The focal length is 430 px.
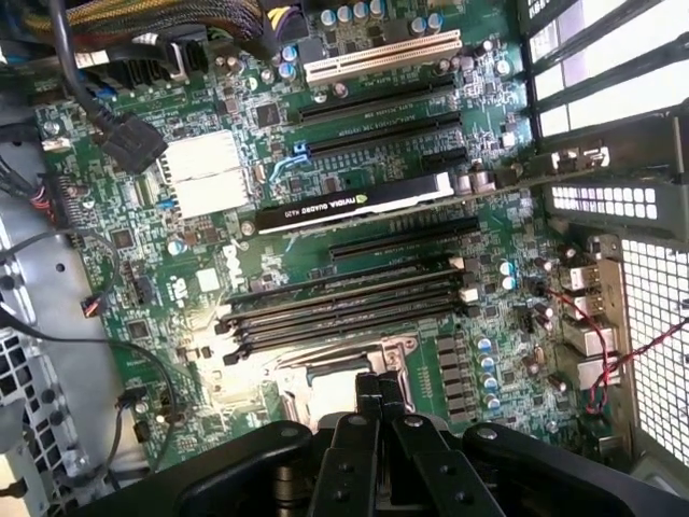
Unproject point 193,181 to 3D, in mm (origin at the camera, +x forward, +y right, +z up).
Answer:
(245, -88, 47)

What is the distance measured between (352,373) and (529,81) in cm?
20.3

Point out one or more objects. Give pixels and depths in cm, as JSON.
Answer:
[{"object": "black card", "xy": [355, 204], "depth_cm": 18.6}]

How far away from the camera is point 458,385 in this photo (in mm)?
268

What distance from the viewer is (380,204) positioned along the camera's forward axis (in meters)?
0.186

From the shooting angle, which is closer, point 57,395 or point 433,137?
point 433,137

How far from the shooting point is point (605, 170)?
187 mm

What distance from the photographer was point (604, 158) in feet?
0.603

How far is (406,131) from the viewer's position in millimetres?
238

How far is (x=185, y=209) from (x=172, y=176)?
20 mm

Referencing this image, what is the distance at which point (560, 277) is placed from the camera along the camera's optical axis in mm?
260

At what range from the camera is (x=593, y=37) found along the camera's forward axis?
0.180 meters

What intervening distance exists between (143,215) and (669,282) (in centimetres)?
28.3

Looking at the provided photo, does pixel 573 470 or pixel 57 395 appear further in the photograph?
pixel 57 395

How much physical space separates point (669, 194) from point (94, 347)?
33.4 centimetres

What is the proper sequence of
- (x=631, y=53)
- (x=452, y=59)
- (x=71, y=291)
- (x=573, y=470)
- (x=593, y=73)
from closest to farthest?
1. (x=573, y=470)
2. (x=631, y=53)
3. (x=593, y=73)
4. (x=452, y=59)
5. (x=71, y=291)

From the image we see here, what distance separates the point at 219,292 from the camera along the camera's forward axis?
26.7cm

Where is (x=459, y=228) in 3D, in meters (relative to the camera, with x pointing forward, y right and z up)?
(0.249, 0.068, 0.020)
